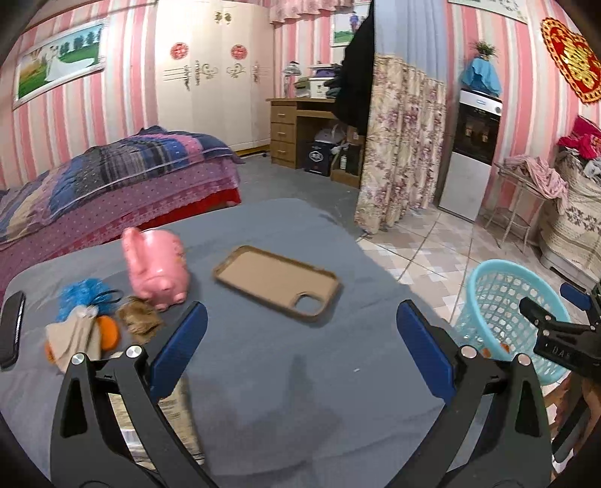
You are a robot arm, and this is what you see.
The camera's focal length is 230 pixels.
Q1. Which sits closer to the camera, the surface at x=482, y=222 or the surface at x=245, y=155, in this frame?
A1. The surface at x=482, y=222 sits closer.

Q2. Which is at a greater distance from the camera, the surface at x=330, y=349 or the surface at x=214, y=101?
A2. The surface at x=214, y=101 is the farther one.

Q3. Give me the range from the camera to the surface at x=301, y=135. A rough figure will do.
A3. Somewhere near 2.1 metres.

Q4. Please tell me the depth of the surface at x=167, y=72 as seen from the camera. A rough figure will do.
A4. Depth: 1.6 metres.

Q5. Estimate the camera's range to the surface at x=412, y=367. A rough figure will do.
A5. About 0.2 metres.

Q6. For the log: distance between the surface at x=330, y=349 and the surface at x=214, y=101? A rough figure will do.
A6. My estimate is 2.7 metres.

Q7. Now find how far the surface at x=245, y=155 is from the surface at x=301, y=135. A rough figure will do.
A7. About 1.0 metres.

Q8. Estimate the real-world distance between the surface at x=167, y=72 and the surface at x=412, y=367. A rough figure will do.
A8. Roughly 2.7 metres in a straight line.

